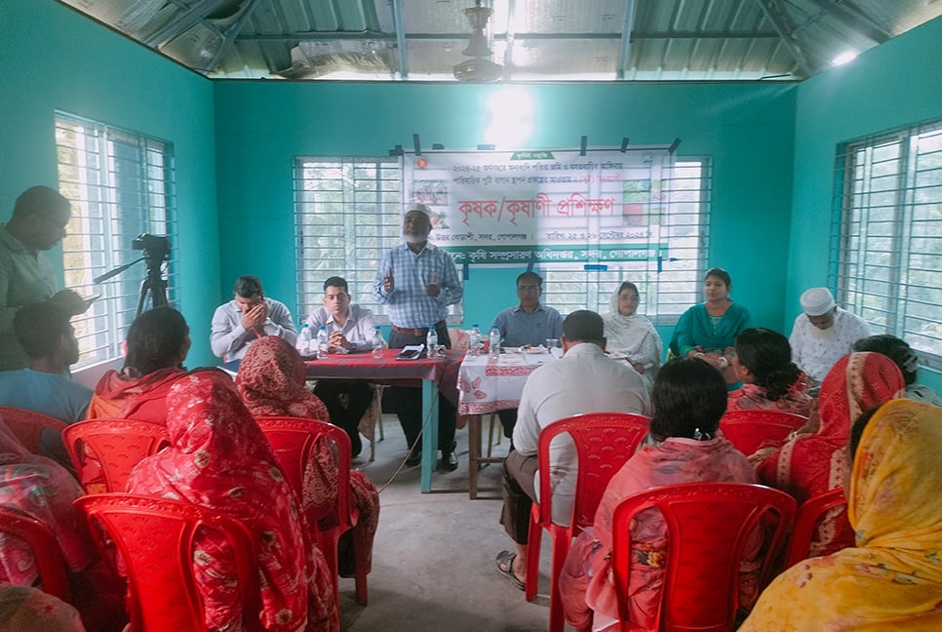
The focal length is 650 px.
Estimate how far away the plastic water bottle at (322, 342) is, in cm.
436.3
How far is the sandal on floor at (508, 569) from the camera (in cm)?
283.2
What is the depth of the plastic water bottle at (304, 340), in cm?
427.3
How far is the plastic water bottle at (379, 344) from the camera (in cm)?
440.2
